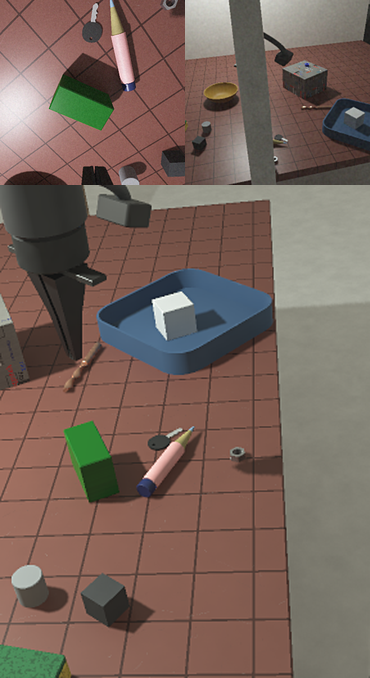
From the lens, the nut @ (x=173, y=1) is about 0.241 meters away.
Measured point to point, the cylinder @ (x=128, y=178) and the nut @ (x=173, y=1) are 0.265 meters apart.
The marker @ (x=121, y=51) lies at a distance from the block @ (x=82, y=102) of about 0.084 meters.
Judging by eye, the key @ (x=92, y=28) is 0.246 meters from the camera.
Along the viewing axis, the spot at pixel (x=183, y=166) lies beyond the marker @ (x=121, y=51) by 0.061 meters.
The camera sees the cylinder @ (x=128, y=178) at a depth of 0.310 meters.
